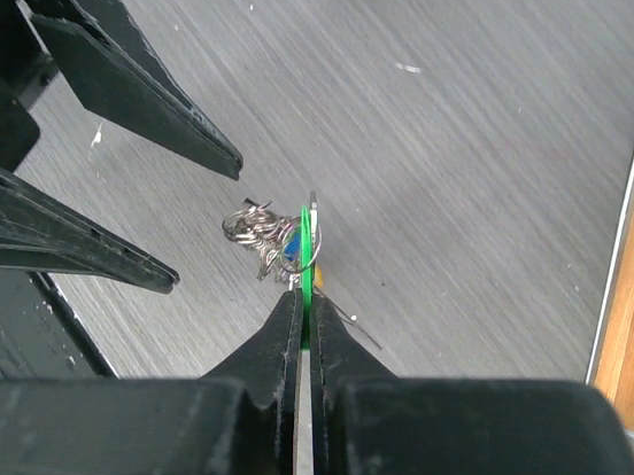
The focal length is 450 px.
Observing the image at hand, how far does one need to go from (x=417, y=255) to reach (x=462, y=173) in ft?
0.288

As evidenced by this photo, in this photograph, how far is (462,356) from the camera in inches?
15.33

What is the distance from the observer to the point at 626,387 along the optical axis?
381 millimetres

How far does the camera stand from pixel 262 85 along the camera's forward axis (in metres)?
0.417

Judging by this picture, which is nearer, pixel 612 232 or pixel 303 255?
pixel 303 255

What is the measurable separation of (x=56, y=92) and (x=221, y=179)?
170 mm

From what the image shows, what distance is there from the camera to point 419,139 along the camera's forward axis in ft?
1.371

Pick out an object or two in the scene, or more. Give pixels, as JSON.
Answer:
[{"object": "blue key", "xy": [287, 250]}]

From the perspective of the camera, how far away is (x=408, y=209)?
0.407 m

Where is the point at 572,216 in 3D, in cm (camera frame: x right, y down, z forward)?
(23.6, -2.0, 41.5)

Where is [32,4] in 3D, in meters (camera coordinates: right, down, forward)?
(-0.090, -0.074, 0.143)

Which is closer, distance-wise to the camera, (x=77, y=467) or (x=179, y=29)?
(x=77, y=467)

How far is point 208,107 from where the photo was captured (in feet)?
1.347

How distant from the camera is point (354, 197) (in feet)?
1.331

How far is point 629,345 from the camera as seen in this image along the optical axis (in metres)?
0.386

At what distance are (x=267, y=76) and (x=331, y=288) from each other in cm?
20.4

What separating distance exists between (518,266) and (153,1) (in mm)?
417

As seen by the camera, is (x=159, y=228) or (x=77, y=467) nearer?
(x=77, y=467)
